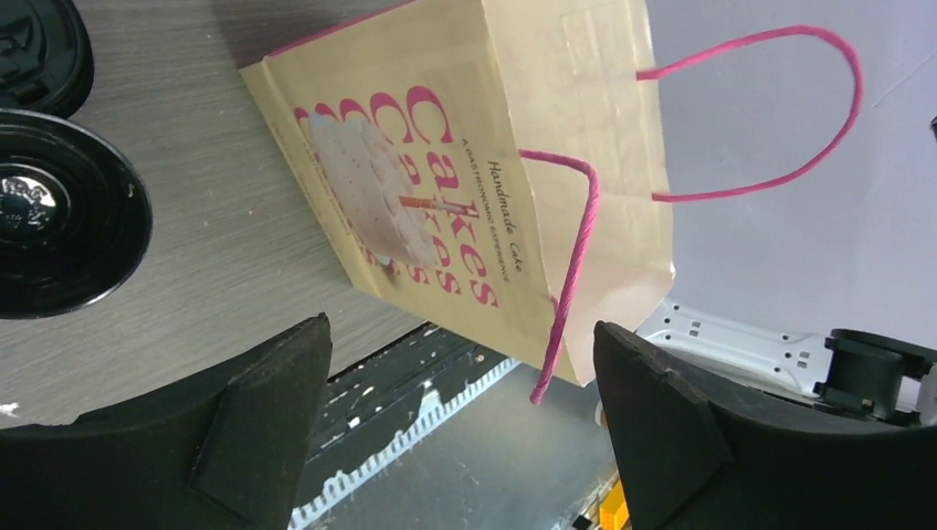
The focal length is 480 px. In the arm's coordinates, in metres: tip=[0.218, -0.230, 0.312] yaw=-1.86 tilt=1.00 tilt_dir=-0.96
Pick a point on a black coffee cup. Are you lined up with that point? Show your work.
Black coffee cup: pixel (76, 214)
Where the gripper would land, going straight down: (189, 248)
Gap right in the image: about -0.069 m
Gap up in the image: about 0.029 m
Image right, in the arm's axes = (cos(yaw), sin(yaw)) = (cos(-1.86), sin(-1.86)) = (-0.285, -0.958)
Image up, in the arm's axes = (-sin(yaw), cos(yaw)) = (0.958, -0.285)
Move = gap right * image right + gap up * image up = -0.069 * (-0.285, -0.958) + 0.029 * (0.958, -0.285) = (0.047, 0.058) m
New position = tip + move = (0.218, -0.230) + (0.047, 0.058) = (0.265, -0.172) m
Distance to move = sqrt(0.047^2 + 0.058^2) = 0.075 m
Lined up (within 0.02 m)? 0.075 >= 0.02, so no
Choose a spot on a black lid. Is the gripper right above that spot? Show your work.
Black lid: pixel (46, 63)
Where the gripper would land, going straight down: (189, 248)
Gap right in the image: about -0.075 m
Gap up in the image: about 0.108 m
Image right, in the arm's axes = (cos(yaw), sin(yaw)) = (cos(-1.86), sin(-1.86)) = (-0.285, -0.958)
Image up, in the arm's axes = (-sin(yaw), cos(yaw)) = (0.958, -0.285)
Move = gap right * image right + gap up * image up = -0.075 * (-0.285, -0.958) + 0.108 * (0.958, -0.285) = (0.125, 0.041) m
New position = tip + move = (0.218, -0.230) + (0.125, 0.041) = (0.343, -0.189) m
Distance to move = sqrt(0.125^2 + 0.041^2) = 0.132 m
Lined up (within 0.02 m)? 0.132 >= 0.02, so no
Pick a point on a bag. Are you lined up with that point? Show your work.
Bag: pixel (411, 99)
Where the gripper would land, going straight down: (189, 248)
Gap right in the image: about 0.052 m
Gap up in the image: about 0.087 m
Image right, in the arm's axes = (cos(yaw), sin(yaw)) = (cos(-1.86), sin(-1.86)) = (-0.285, -0.958)
Image up, in the arm's axes = (-sin(yaw), cos(yaw)) = (0.958, -0.285)
Move = gap right * image right + gap up * image up = 0.052 * (-0.285, -0.958) + 0.087 * (0.958, -0.285) = (0.069, -0.075) m
New position = tip + move = (0.218, -0.230) + (0.069, -0.075) = (0.287, -0.305) m
Distance to move = sqrt(0.069^2 + (-0.075)^2) = 0.102 m
Lined up (within 0.02 m)? 0.102 >= 0.02, so no
